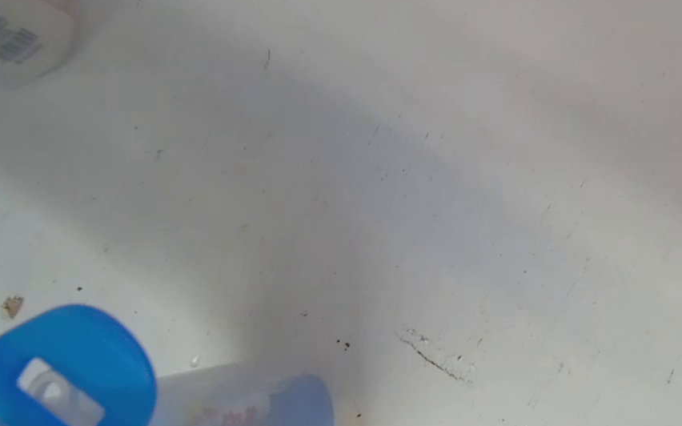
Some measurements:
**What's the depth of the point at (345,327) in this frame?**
24.5cm

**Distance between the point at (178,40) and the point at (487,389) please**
21.7cm

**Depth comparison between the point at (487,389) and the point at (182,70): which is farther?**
the point at (182,70)

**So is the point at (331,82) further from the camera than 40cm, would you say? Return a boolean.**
false

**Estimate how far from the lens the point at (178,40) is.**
28.9cm

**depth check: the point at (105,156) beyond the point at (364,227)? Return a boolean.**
true

